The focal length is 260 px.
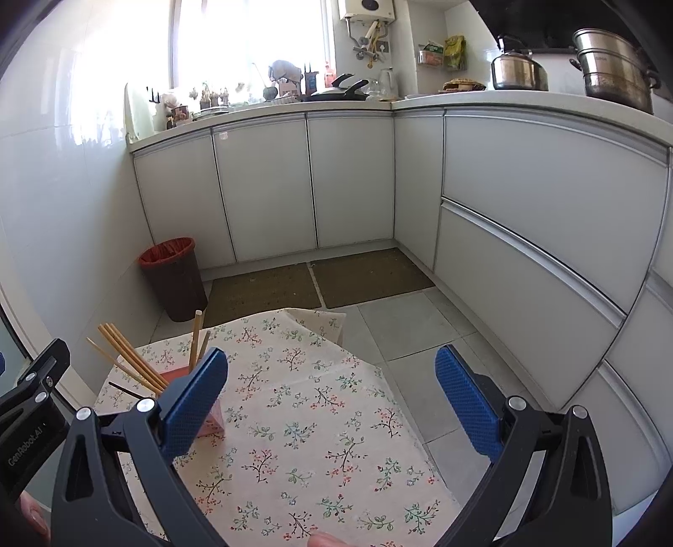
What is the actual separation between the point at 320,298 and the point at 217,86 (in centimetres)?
146.6

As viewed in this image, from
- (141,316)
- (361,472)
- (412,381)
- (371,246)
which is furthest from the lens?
(371,246)

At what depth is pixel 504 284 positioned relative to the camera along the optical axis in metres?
0.618

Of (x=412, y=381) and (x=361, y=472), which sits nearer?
(x=361, y=472)

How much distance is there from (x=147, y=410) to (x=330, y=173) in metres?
1.142

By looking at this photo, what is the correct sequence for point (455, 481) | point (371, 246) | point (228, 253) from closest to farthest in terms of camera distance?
point (455, 481) → point (228, 253) → point (371, 246)

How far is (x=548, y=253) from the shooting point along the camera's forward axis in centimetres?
44.5

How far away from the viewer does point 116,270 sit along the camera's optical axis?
0.701 meters

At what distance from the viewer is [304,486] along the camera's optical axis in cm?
26.2

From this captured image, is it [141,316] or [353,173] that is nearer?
[141,316]

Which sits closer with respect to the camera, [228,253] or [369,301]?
[369,301]

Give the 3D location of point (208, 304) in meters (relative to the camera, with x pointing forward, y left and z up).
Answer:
(1.066, 0.550, -0.116)

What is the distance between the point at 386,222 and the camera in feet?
4.184

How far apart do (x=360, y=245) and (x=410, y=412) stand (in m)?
0.899

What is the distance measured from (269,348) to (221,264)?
0.834m

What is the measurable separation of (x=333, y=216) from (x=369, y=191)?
0.688ft

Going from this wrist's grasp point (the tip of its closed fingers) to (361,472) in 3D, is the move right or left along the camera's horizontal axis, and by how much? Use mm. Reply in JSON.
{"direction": "right", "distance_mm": 39}

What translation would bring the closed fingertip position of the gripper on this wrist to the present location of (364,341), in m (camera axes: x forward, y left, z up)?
(0.715, -0.109, -0.175)

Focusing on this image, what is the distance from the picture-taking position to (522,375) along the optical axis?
0.585 meters

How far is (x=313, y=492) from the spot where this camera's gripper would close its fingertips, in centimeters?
27.6

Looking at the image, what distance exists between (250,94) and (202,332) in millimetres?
1499

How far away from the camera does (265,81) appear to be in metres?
1.250

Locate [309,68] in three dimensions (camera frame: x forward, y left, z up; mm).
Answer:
(1253, 141, 1342)

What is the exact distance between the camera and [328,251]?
130.7 centimetres

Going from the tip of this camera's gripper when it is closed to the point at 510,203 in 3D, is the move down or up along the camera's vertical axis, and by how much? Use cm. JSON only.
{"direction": "up", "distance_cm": 23.0}

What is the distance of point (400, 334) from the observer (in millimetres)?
857

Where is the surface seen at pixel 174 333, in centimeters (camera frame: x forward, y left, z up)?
(91.7, 65.3, -22.6)
